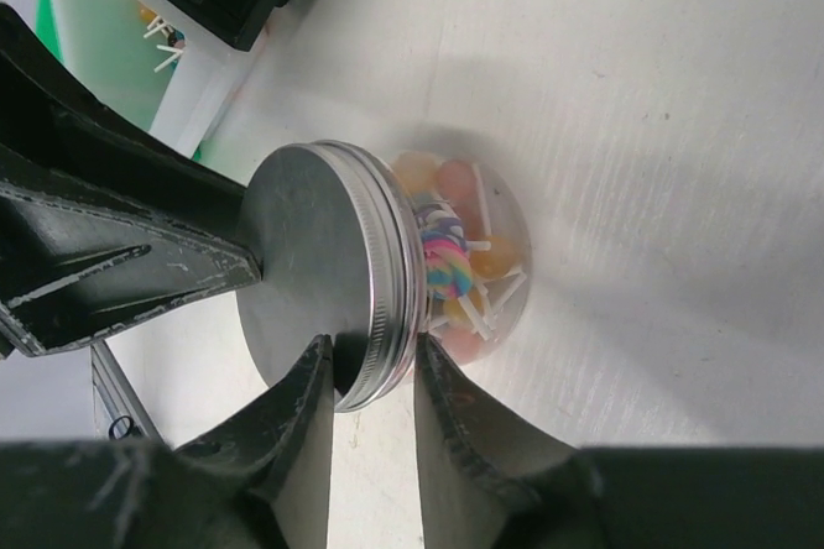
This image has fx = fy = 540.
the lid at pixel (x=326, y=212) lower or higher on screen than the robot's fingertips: Higher.
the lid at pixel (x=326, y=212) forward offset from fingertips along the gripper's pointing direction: 3 centimetres.
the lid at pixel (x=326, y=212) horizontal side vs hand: Left.
